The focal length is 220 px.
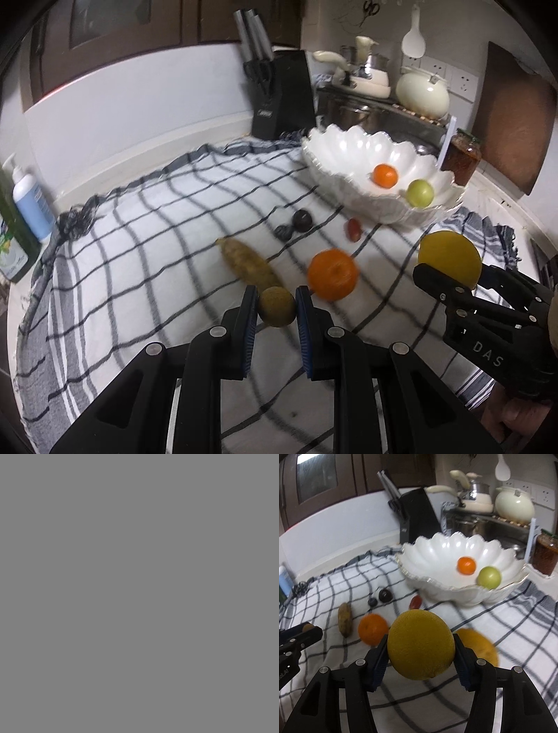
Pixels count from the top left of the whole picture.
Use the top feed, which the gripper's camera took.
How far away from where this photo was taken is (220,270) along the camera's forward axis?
222mm

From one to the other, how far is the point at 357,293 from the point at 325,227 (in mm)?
101

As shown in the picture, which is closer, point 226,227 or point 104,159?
point 226,227

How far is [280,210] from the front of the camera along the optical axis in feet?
0.965

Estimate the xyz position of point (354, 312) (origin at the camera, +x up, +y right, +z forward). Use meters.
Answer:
(-0.073, 0.075, 0.190)

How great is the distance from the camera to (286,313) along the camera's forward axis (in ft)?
0.359

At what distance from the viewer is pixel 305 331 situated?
0.261 feet

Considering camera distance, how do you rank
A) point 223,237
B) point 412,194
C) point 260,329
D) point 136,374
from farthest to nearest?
point 412,194 > point 223,237 > point 260,329 > point 136,374

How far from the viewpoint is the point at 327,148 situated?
14.85 inches

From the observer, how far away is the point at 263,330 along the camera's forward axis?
0.177 meters

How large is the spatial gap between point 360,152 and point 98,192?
1.814 ft

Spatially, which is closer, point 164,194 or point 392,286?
point 392,286

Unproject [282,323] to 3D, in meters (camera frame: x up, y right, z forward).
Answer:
(-0.047, 0.003, 0.112)

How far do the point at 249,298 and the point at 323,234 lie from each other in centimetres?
18.0

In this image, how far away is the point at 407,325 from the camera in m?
0.176

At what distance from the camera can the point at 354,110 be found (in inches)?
18.96

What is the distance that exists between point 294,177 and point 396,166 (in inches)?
9.06

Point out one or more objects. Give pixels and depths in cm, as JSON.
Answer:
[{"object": "white bowl", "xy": [335, 147], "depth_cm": 38.7}, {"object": "small brownish fruit", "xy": [277, 306], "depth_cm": 10.9}, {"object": "checked cloth", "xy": [140, 245], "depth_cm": 24.2}, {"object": "orange", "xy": [333, 274], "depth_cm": 18.2}]
